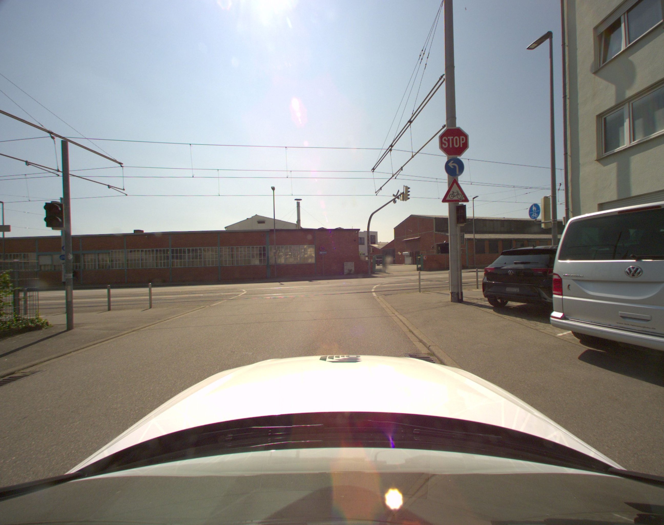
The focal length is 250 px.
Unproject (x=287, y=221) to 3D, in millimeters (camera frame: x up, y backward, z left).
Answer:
(6574, -42372, 8402)

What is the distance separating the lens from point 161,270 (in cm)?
2600

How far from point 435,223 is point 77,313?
39.3m

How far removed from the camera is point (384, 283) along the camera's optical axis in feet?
48.8

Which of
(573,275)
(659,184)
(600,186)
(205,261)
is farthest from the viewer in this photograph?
(205,261)

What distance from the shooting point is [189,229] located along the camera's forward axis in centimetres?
2589

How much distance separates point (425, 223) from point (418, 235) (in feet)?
8.54

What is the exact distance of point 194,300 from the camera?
9.92 m

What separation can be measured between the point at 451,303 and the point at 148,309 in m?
9.13

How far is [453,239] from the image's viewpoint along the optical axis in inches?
1239

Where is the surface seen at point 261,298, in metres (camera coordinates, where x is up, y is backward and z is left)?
(-1.48, -9.90, 2.98)

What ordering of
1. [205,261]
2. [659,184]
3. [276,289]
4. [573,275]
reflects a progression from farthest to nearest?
[205,261] > [276,289] > [659,184] > [573,275]

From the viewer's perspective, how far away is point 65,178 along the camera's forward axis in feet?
19.2

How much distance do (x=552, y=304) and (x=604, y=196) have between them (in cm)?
704

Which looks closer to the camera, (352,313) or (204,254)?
(352,313)

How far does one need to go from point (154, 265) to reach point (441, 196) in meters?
29.0

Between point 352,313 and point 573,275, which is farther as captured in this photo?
point 352,313

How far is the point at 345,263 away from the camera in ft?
90.9

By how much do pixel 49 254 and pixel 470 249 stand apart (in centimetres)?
4916

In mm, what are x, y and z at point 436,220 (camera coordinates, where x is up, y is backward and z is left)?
(6176, -38421, -15371)

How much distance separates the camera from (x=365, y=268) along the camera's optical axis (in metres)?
28.6

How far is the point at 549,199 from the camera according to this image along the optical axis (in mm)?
9093

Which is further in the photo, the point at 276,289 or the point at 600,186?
the point at 276,289
